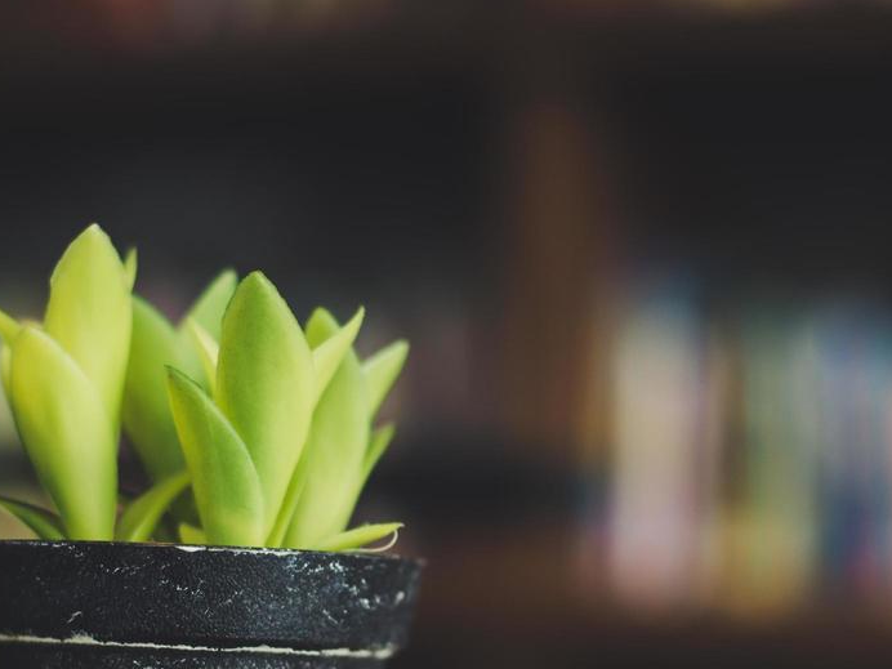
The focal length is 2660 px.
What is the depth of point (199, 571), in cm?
40.6
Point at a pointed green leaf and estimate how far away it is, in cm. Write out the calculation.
Pixel: (266, 382)
Opposite edges: (254, 272), (276, 505)
Size in pixels = sqrt((276 - 254)**2 + (505 - 272)**2) = 234 px
Actual size ~ 3.6 cm
Distance from the camera = focal length * actual size / size in pixels = 2660 * 3.6 / 234 = 40.9 cm
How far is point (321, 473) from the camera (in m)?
0.43
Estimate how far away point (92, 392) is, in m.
0.42
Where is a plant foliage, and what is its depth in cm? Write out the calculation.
Pixel: (192, 409)
Opposite edges: (3, 362), (382, 454)
Size in pixels = sqrt((382 - 3)**2 + (454 - 362)**2) = 390 px
Actual size ~ 6.2 cm
Distance from the camera = focal length * actual size / size in pixels = 2660 * 6.2 / 390 = 42.3 cm
